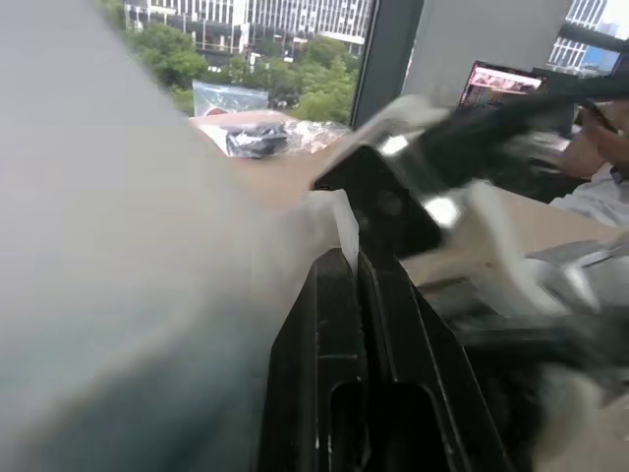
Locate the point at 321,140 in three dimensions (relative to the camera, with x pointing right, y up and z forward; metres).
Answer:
(0.011, 0.156, 0.624)

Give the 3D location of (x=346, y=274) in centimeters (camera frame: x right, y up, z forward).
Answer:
(0.6, -0.7, 7.7)

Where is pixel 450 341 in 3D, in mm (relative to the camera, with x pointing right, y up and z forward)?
(22, -17, 63)

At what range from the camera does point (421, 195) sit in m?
0.115

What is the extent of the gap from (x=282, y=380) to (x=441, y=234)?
7.1 cm

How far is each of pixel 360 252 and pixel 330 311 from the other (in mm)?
25

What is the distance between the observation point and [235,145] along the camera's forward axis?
54.4 cm

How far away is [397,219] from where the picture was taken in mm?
111

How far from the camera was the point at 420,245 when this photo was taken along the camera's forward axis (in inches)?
4.42

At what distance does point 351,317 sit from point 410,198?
57mm

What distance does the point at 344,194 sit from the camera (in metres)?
0.112

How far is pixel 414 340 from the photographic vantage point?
6.3 cm

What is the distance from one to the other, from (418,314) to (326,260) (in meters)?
0.024

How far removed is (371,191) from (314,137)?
1.689ft

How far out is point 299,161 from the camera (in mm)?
576

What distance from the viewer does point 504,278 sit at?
0.389 feet

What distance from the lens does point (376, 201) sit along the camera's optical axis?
112mm
